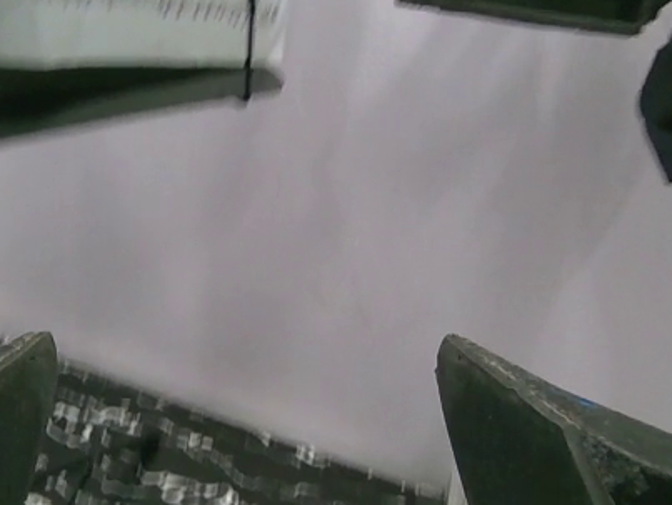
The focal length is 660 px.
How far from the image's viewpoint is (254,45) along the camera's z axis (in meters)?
0.39

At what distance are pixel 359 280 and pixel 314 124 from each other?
0.545ft

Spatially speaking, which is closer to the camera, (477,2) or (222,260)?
(477,2)

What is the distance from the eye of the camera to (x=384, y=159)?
0.61m

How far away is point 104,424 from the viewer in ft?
2.32

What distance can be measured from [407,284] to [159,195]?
0.906 feet

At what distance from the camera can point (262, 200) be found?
658 mm

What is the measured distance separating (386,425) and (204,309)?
24.4 cm

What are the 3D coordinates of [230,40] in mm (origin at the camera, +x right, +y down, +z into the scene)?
(-60, -120, 369)

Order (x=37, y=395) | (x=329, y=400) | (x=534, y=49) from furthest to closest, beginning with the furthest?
1. (x=329, y=400)
2. (x=534, y=49)
3. (x=37, y=395)

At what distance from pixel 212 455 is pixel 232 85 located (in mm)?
482

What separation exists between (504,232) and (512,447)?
1.745 feet

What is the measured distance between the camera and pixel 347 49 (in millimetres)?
575

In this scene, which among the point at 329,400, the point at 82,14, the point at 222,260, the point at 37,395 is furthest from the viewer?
the point at 329,400

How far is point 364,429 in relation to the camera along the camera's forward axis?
753mm

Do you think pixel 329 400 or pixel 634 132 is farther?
pixel 329 400

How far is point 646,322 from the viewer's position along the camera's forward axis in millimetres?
642

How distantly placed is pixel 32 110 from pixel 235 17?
0.15m

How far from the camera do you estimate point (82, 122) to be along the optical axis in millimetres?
270

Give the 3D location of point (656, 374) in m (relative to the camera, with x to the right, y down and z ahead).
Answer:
(0.305, 0.118, 0.663)

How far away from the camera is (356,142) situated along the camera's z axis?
61.3 centimetres

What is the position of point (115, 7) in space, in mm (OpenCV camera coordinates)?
(-101, -112, 291)

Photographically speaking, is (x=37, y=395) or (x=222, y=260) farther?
(x=222, y=260)
